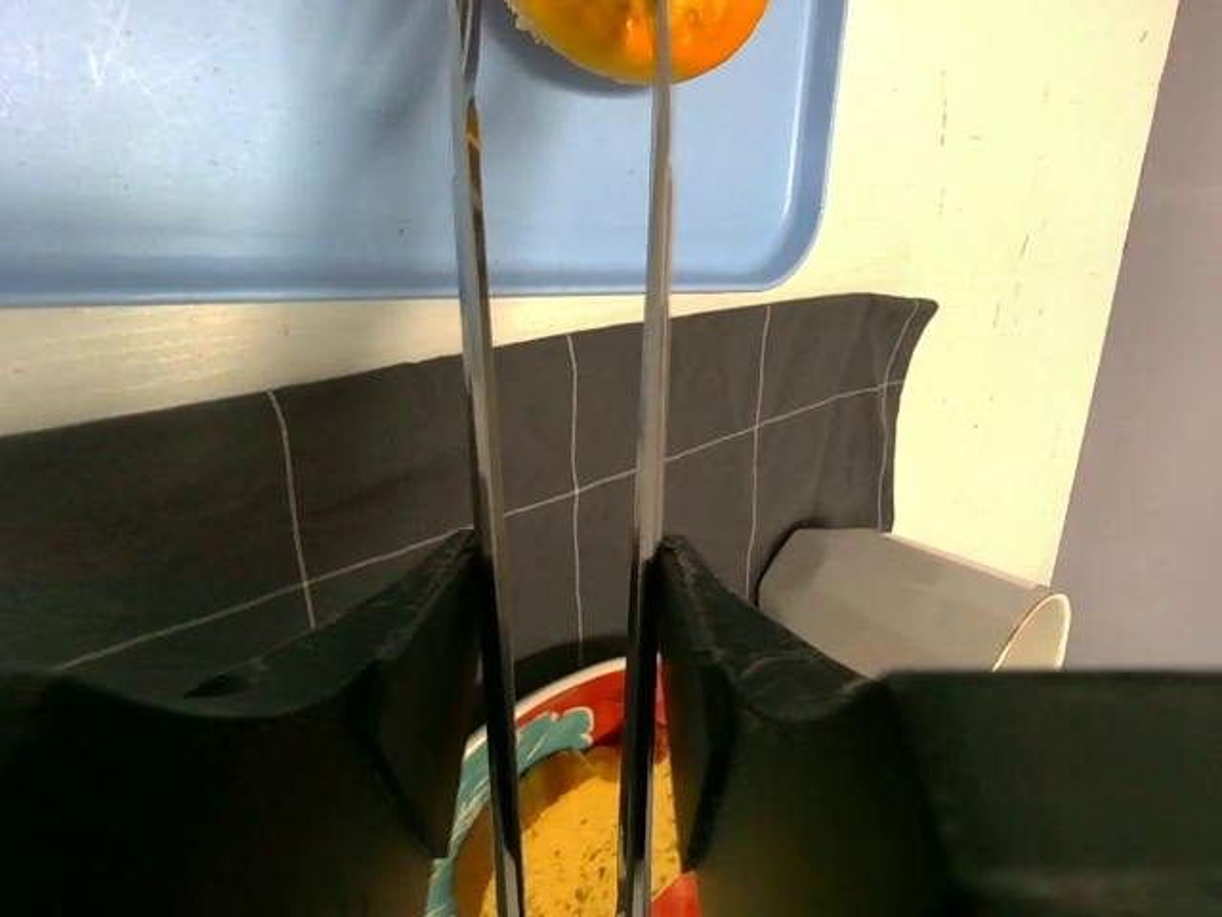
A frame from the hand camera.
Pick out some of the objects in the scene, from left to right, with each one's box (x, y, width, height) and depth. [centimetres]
- blue tray: [0, 0, 846, 306]; 16.2 cm
- black checkered cloth: [0, 294, 936, 399]; 18.6 cm
- colorful bowl: [426, 659, 273, 258]; 27.9 cm
- gray cup: [760, 529, 311, 147]; 30.7 cm

